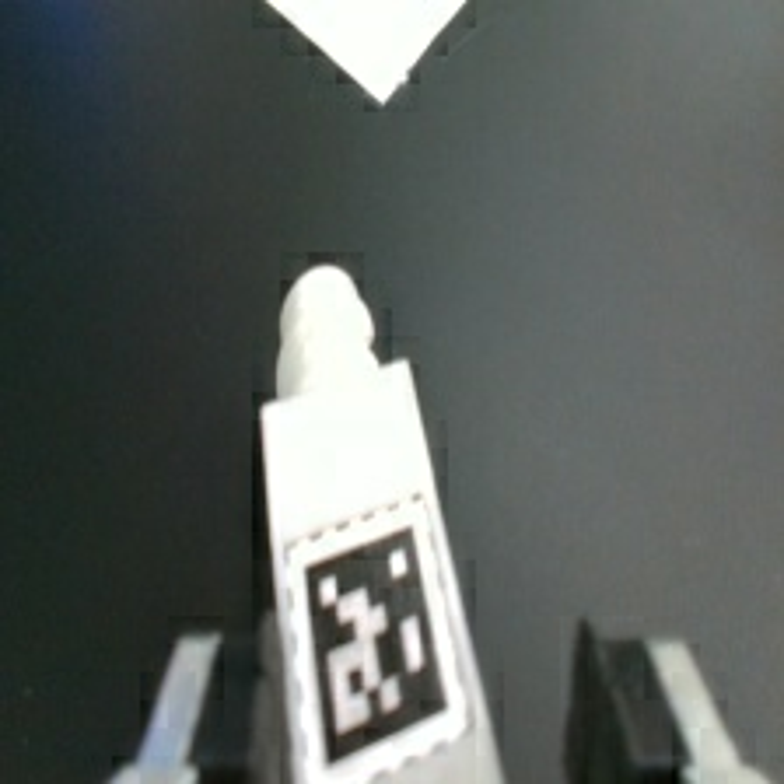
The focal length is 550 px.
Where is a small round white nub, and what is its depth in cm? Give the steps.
Pixel: (327, 334)
Edge pixels: (282, 334), (373, 325)
Span in pixels = sqrt((373 - 282)^2 + (334 - 325)^2) = 91 px
Physical span: about 2.1 cm
Distance from the camera = focal length * physical span / span in pixels = 550 * 2.1 / 91 = 12.7 cm
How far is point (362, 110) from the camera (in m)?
0.196
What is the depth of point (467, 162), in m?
0.185
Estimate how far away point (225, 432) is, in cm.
14.3
